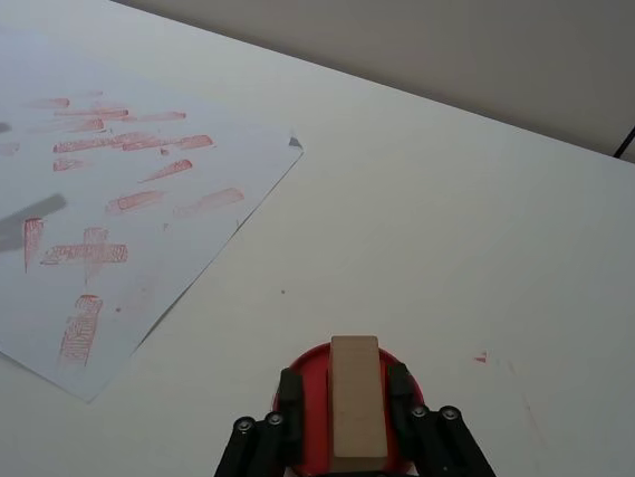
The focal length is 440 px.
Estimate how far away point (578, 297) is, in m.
0.245
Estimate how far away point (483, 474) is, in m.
0.119
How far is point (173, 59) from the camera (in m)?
0.350
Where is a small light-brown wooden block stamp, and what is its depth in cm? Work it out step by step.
Position in the image: (356, 370)
Opposite edges: (332, 403), (383, 402)
Apparent size = √((383 − 332)² + (403 − 402)²) = 51 px
Physical size ≈ 1.8 cm
Distance from the camera = focal length × physical size / apparent size = 440 × 1.8 / 51 = 15.5 cm
